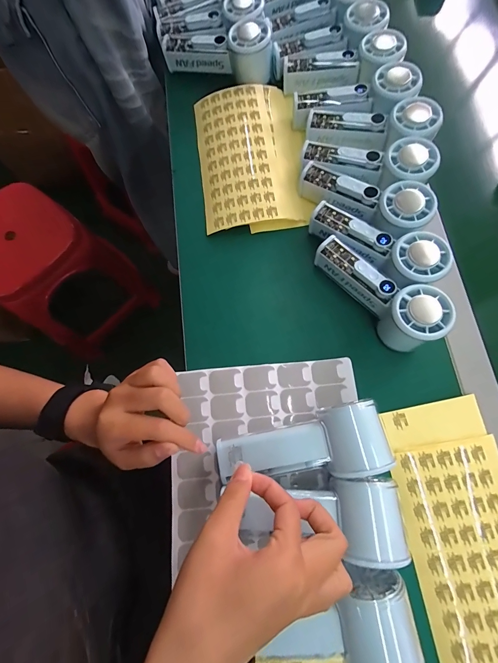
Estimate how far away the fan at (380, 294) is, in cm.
32.0
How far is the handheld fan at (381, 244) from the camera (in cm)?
33.0
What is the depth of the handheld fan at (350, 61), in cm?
40.1
